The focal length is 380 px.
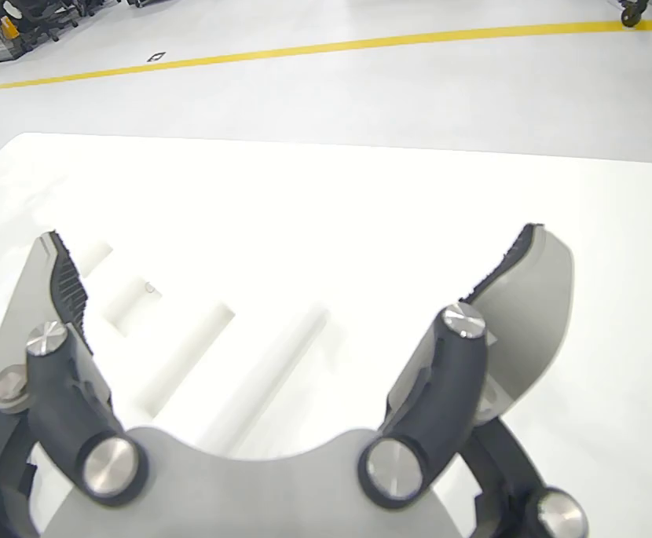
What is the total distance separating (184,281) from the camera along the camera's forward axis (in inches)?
13.03

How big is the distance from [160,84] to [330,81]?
108.4 centimetres

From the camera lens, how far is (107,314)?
331 millimetres

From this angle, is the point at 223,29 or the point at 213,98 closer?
the point at 213,98

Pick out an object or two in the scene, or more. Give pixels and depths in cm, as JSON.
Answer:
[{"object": "foam tray", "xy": [187, 360], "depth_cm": 29.5}]

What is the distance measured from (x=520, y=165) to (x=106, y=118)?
2.205 metres

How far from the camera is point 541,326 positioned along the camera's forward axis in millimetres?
93

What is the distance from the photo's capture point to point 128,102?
75.65 inches

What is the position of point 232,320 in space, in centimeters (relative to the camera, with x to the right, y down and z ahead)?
(-7.6, 4.1, 30.0)

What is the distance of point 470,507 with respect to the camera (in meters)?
0.237

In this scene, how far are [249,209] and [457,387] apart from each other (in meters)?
0.357

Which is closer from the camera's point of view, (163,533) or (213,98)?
(163,533)

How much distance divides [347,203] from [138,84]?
90.35 inches

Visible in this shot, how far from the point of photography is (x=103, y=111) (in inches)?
76.18

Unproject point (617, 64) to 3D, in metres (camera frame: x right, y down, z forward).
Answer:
(1.065, -0.733, 1.340)

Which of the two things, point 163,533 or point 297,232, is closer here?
point 163,533

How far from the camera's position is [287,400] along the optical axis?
0.954ft

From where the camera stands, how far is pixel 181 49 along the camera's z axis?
2.194 meters
